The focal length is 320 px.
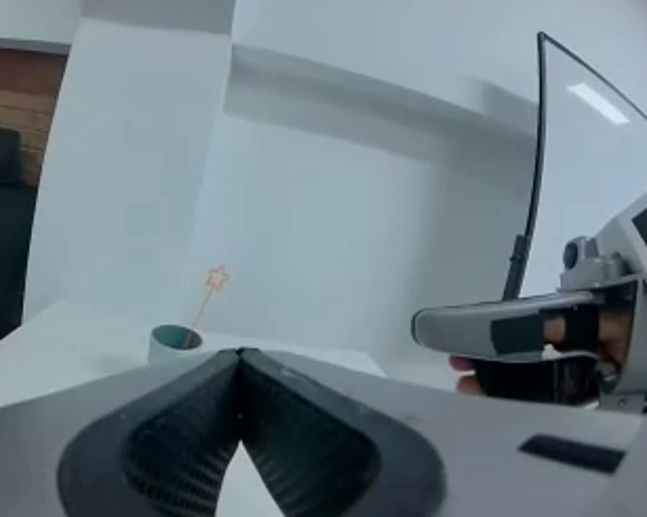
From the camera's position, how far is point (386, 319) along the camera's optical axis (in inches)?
43.54

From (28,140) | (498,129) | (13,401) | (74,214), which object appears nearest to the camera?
(13,401)

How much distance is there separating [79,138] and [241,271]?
22.82 inches

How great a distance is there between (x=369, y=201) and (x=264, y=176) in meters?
0.339

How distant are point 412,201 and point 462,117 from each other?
0.313 m

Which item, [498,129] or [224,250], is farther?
[498,129]

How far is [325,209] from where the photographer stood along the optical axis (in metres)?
0.963

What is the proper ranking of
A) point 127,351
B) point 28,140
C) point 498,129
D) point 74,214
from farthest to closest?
1. point 498,129
2. point 28,140
3. point 74,214
4. point 127,351

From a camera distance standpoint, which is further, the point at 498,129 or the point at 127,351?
the point at 498,129

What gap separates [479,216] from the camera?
114.6 centimetres

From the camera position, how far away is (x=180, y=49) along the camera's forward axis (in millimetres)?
585

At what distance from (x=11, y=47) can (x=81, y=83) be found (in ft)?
1.382

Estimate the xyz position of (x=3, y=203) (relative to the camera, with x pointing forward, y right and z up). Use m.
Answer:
(0.569, -0.852, 0.114)

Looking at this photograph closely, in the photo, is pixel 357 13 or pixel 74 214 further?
pixel 357 13

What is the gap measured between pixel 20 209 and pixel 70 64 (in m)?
0.435

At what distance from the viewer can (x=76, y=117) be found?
1.777 feet

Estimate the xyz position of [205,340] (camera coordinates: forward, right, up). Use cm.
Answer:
(68.5, -25.6, -19.3)

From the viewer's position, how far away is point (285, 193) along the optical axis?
91.6cm

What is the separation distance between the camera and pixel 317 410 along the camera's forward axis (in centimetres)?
7.6

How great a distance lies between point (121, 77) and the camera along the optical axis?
0.555m

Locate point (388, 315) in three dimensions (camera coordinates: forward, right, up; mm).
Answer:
(1105, 218, -190)

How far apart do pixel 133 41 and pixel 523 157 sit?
1.386 metres

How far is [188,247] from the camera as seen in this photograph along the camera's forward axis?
2.256 ft
